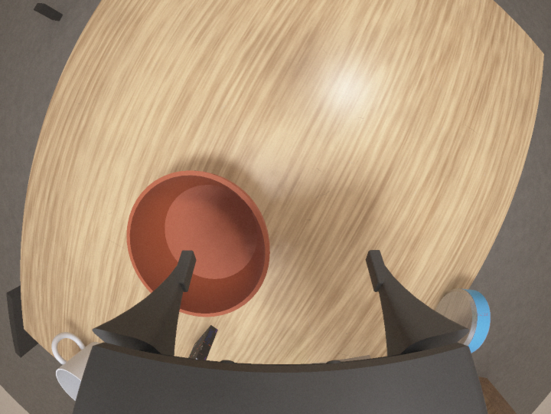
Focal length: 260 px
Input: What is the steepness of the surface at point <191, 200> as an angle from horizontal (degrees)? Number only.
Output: 0
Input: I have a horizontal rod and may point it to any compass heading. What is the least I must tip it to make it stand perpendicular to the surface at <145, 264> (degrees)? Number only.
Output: 7
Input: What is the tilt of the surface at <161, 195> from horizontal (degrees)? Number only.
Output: 76
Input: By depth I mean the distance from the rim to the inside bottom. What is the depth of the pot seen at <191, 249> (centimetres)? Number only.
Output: 5.6
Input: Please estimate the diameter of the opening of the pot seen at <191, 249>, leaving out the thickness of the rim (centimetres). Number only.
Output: 13.1
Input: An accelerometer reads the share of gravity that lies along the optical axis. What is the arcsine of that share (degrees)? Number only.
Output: 81
